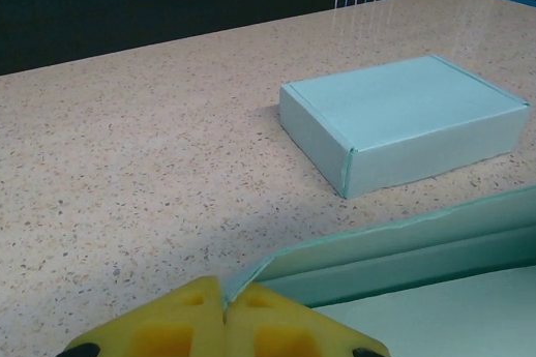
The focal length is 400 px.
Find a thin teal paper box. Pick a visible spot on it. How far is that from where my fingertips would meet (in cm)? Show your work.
Where the fingertips would meet: pixel (225, 303), depth: about 9.3 cm
Thin teal paper box: pixel (400, 122), depth: about 28.0 cm
Ahead = object depth - fingertip depth = 28.0 - 9.3 = 18.7 cm
Right of the fingertips: about 12.5 cm
Down from the fingertips: about -5.7 cm
Distance = sqrt(ahead^2 + right^2 + down^2) = sqrt(18.7^2 + 12.5^2 + (-5.7)^2) = 23.2 cm
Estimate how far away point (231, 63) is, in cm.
47.1
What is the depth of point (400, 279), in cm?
12.0
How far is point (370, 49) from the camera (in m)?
0.485
